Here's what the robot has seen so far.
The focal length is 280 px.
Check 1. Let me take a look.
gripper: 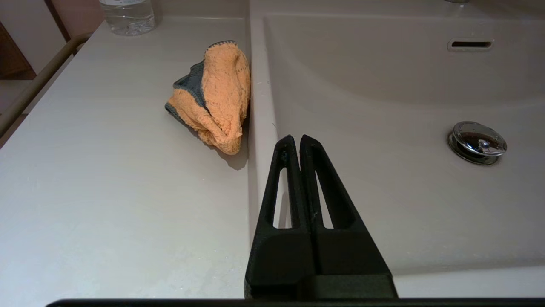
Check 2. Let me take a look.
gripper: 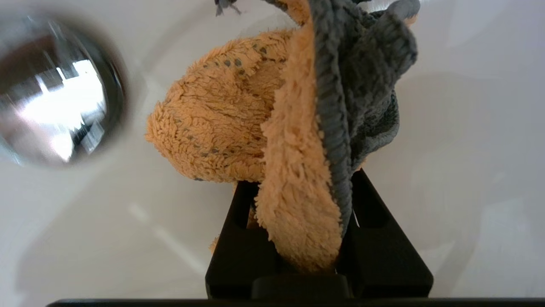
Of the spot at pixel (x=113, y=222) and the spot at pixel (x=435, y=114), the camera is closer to the spot at pixel (x=435, y=114).
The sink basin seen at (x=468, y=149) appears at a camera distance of 0.14m.
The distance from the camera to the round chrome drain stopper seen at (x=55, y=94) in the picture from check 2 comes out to 0.14m.
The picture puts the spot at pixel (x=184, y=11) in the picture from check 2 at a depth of 0.13m.
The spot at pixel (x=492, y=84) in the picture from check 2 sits 0.12m from the camera.
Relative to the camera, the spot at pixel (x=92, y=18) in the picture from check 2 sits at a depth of 0.13m.
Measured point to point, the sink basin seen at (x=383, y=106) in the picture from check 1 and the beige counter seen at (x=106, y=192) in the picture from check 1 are 0.35m apart.
